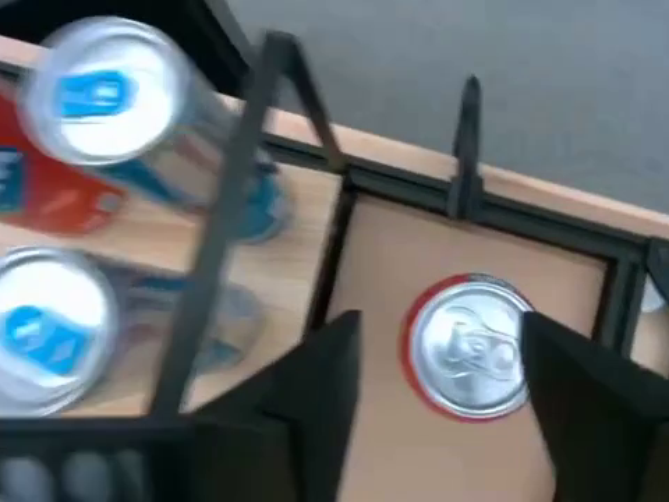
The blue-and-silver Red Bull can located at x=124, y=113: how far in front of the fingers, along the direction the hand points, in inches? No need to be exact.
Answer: Estimated 2 inches.
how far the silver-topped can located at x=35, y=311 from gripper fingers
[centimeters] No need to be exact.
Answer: The silver-topped can located at x=35, y=311 is 13 centimeters away.
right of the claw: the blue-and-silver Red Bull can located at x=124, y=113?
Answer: Nope
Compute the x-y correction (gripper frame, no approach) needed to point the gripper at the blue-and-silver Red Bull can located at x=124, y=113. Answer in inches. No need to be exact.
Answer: Go 4 inches to the left and 2 inches up.
